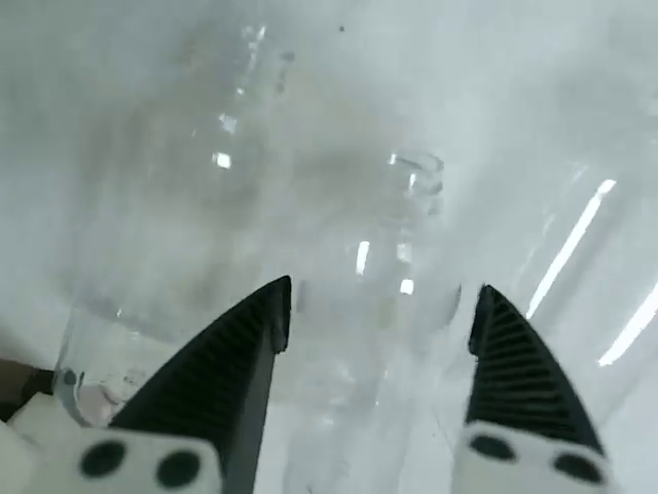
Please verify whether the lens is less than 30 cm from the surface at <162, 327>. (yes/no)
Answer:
yes
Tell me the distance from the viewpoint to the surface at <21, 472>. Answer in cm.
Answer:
approx. 14.1 cm
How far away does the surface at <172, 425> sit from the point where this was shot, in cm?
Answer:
approx. 8.5 cm
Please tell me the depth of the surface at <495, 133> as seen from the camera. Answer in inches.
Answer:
approx. 5.1 in
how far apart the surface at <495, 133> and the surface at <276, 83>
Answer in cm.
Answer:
approx. 6.2 cm
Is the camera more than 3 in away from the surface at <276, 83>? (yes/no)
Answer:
yes
